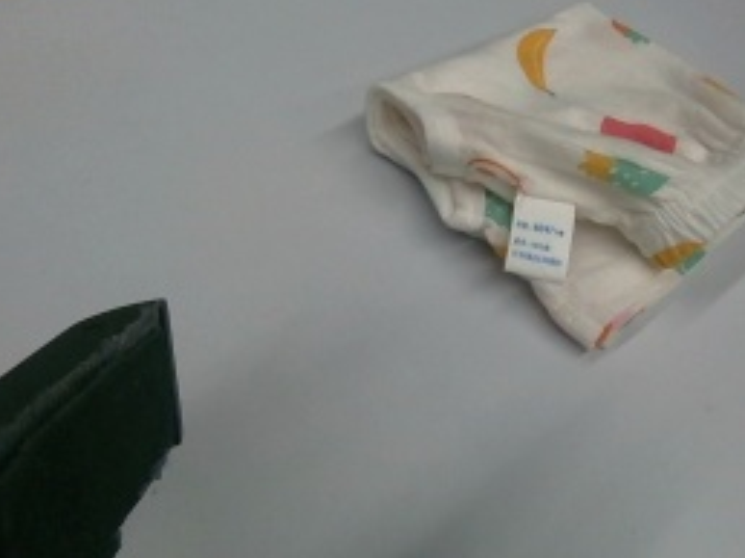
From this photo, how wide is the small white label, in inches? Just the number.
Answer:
0.8
